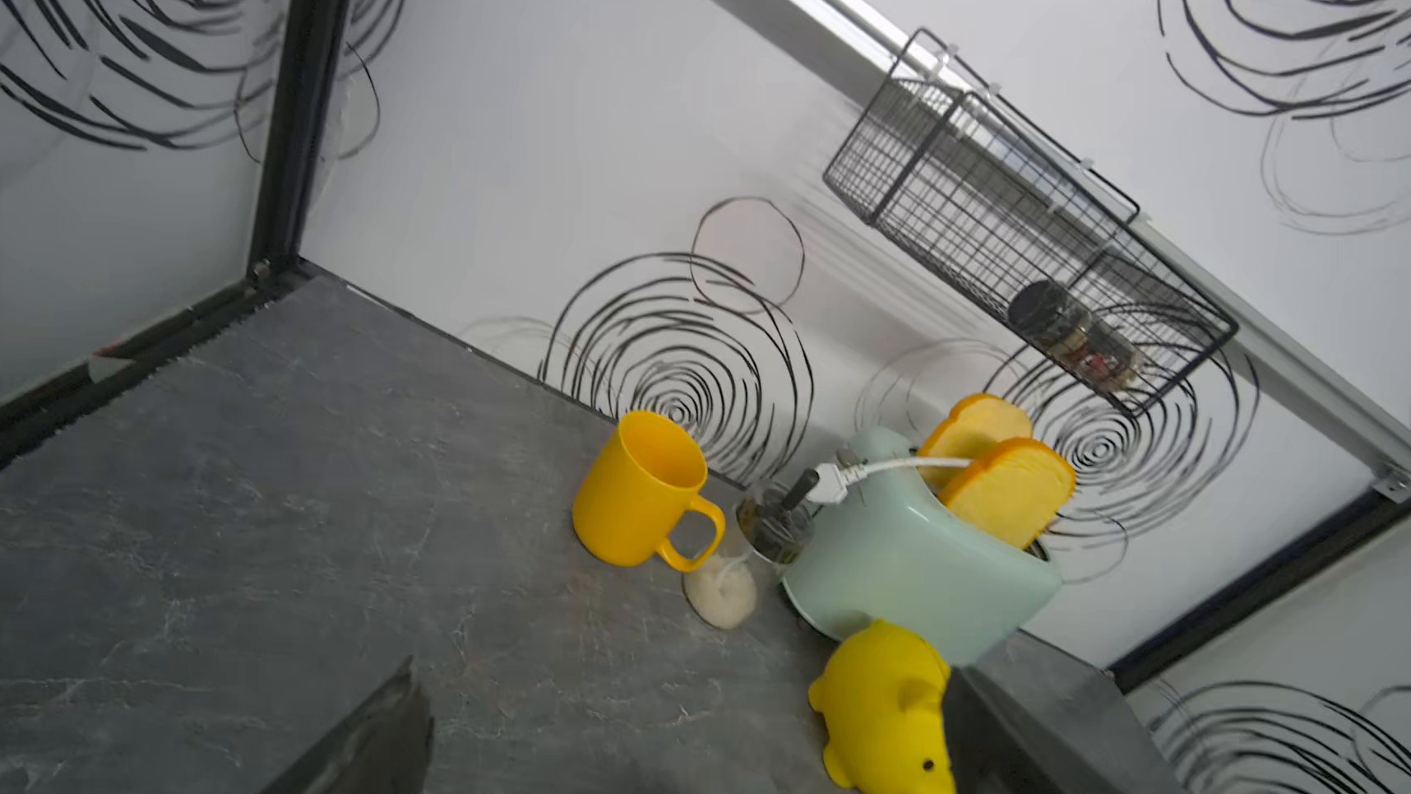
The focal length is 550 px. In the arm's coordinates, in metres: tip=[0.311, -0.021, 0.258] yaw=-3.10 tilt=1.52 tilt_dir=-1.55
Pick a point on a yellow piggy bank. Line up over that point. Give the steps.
Yellow piggy bank: at (876, 696)
Where the gripper would land: below the image
Gap right in the image ~ 0.273 m
Gap up in the image ~ 0.178 m
Image right, in the arm's axes = (cos(yaw), sin(yaw)) = (cos(-3.10), sin(-3.10)) = (-0.999, -0.042)
Image up, in the arm's axes = (-sin(yaw), cos(yaw)) = (0.042, -0.999)
Move = gap right * image right + gap up * image up = 0.273 * (-0.999, -0.042) + 0.178 * (0.042, -0.999) = (-0.265, -0.189) m
New position = tip + move = (0.311, -0.021) + (-0.265, -0.189) = (0.046, -0.210) m
Length of the move = sqrt((-0.265)**2 + (-0.189)**2) = 0.325 m
Lined up already (within 0.02 m)? 0.325 >= 0.02, so no
